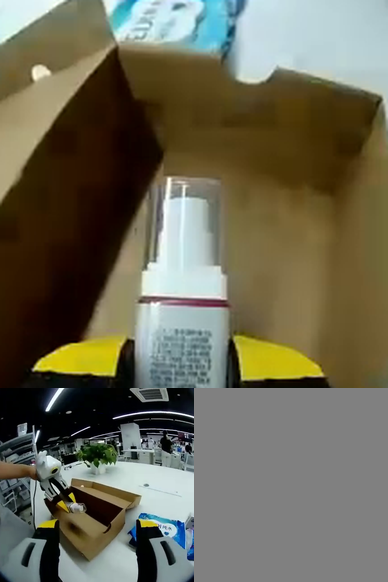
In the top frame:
1. Which is nearer to the camera, would you say: the white spray bottle at pixel (182, 361) or the spot at pixel (112, 302)?
The white spray bottle at pixel (182, 361).
2. Based on this photo, what's the distance between the spot at pixel (16, 58) and the spot at pixel (263, 322)? Round it.
Around 0.24 m.
3. So how far away from us is the spot at pixel (16, 58) in this picture? Round it.
Around 0.24 m.
